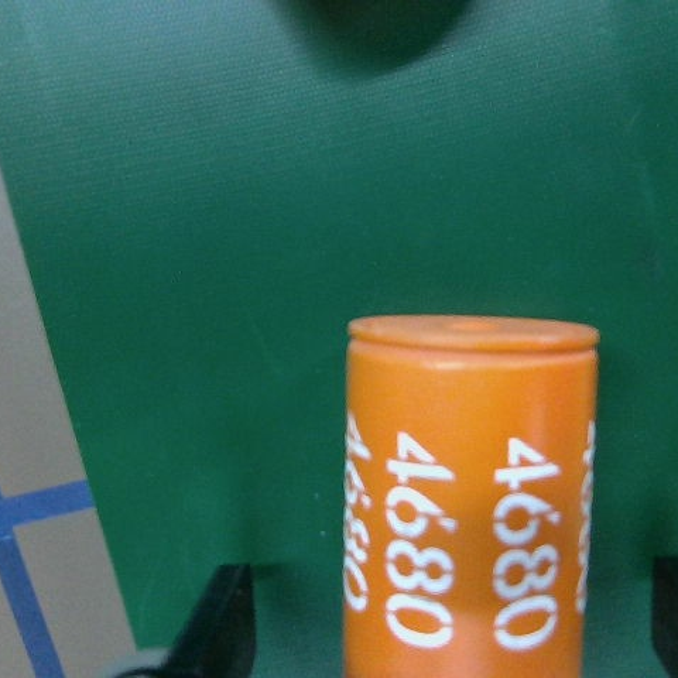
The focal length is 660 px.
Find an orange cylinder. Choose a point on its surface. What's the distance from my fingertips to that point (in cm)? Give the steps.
Where the fingertips would meet: at (448, 575), depth: about 16.0 cm
Orange cylinder: at (471, 408), depth: about 10.4 cm
Forward = object depth - fingertip depth = 10.4 - 16.0 = -5.6 cm
Right of the fingertips: about 0.0 cm
Down from the fingertips: about -4.7 cm
Straight-line distance = sqrt(forward^2 + right^2 + down^2) = sqrt((-5.6)^2 + 0.0^2 + (-4.7)^2) = 7.3 cm
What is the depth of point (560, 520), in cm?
11.1
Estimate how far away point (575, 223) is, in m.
0.136
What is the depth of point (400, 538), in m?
0.109
